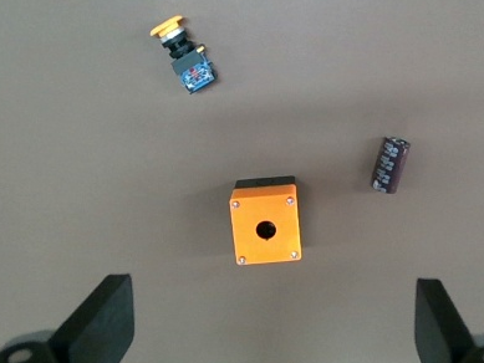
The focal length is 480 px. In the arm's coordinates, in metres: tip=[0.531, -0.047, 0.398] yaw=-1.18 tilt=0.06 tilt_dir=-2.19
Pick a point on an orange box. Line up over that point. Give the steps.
Orange box: pixel (264, 203)
Spot straight below the gripper: (285, 108)
Gap right in the picture ≈ -0.026 m
Gap up in the picture ≈ -0.094 m
Picture right, in the arm's axes = (cos(yaw), sin(yaw)) = (cos(-1.18), sin(-1.18)) = (0.381, -0.925)
Picture up, in the arm's axes = (-sin(yaw), cos(yaw)) = (0.925, 0.381)
Move = gap right · picture right + gap up · picture up = -0.026 · (0.381, -0.925) + (-0.094) · (0.925, 0.381) = (-0.097, -0.012) m
Goal = tip + move = (0.531, -0.047) + (-0.097, -0.012) = (0.434, -0.059) m
Length of the move = √((-0.097)² + (-0.012)²) = 0.098 m
Lined up to begin with (within 0.02 m)? 0.098 ≥ 0.02, so no
